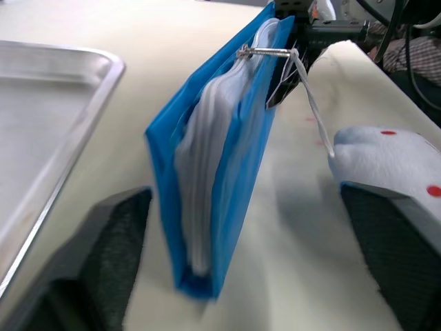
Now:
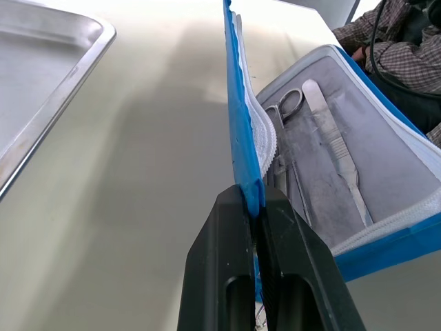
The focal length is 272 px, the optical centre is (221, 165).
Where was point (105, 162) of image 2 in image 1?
hidden
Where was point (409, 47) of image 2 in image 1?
[431, 41]
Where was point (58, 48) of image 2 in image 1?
[67, 88]
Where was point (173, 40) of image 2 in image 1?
[186, 64]
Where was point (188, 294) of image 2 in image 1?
on the gripper
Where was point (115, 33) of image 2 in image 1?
[124, 66]
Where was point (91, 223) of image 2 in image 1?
hidden
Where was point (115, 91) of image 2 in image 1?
[129, 129]
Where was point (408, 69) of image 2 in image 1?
[433, 65]
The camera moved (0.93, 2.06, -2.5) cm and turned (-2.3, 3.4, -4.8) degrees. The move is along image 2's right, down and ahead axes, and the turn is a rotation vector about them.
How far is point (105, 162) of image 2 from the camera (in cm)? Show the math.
Match in image 1: hidden, so can't triangulate
Depth by eye ~ 17.9 cm
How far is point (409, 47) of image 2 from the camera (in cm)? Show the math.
Match in image 1: (431, 41)
Lens distortion: small
With the camera's turn undone = (431, 41) rotated by (2.3, -3.4, 4.8) degrees = (419, 50)
Disparity in x = 419 - 409 = 10 px
Pixels from centre = 419 - 221 = 198 px
Depth = (focal length * move right - pixels from centre * move ahead) / disparity = (272 * 0.93 - 198 * (-2.5)) / 10 = (252.96 - (-495)) / 10 = 747.96 / 10 = 74.8 cm
